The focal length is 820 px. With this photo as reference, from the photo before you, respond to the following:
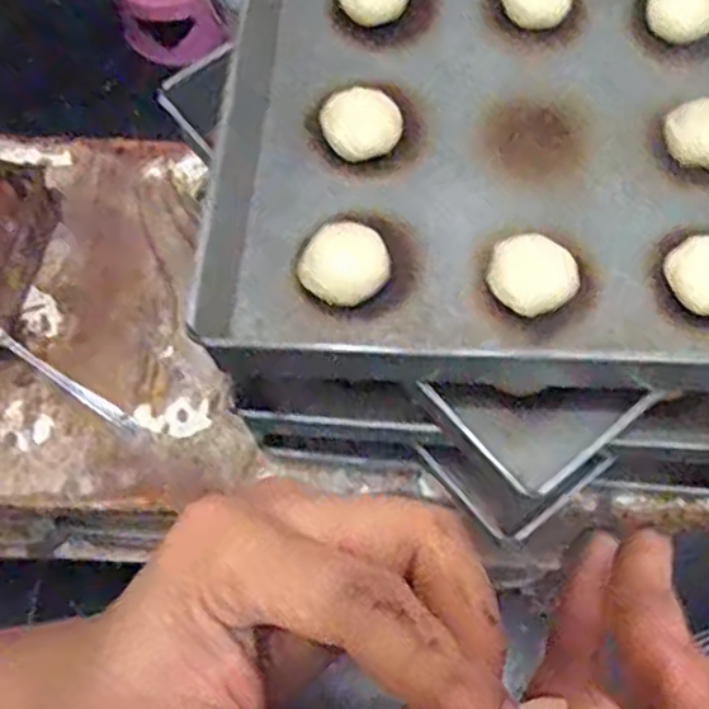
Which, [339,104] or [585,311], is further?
[339,104]

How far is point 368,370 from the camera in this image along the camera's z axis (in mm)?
517

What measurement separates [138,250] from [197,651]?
68.7cm

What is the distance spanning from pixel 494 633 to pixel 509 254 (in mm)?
367

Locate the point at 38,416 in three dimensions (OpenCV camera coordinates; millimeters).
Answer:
(-279, 57, 794)

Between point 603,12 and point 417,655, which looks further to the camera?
point 603,12

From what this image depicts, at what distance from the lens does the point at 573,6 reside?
0.62m

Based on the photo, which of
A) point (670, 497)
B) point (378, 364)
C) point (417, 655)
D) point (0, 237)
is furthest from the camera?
point (0, 237)

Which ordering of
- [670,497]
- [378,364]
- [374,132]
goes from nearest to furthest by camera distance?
[378,364] → [374,132] → [670,497]

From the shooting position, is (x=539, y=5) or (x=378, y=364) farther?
(x=539, y=5)

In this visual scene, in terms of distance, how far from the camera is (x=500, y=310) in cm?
53.2

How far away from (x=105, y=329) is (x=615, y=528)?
0.52m

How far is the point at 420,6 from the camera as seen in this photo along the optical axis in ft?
2.06

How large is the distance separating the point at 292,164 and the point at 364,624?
44.3 centimetres

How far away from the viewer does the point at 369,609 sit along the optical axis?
183mm

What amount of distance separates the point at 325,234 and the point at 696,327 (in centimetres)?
25.2

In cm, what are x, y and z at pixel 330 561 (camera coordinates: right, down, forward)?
(-0.5, 4.8, 19.0)

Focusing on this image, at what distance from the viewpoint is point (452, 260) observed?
0.54 meters

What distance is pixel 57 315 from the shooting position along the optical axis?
2.762 ft

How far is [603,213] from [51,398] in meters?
0.53

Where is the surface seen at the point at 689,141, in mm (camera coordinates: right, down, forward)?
(238, -152, 552)

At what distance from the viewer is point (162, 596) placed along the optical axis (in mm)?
202

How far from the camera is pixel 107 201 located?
88.7 cm
